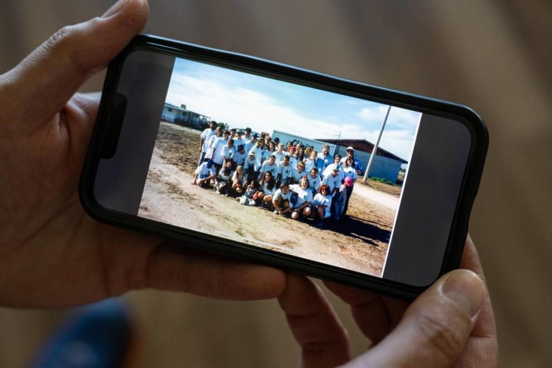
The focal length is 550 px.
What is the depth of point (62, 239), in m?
0.234
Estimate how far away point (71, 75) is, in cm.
20.9
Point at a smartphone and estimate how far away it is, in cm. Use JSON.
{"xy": [283, 165], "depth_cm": 20.8}
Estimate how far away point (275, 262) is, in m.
0.212
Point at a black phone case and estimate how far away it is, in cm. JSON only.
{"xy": [265, 253], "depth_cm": 21.2}
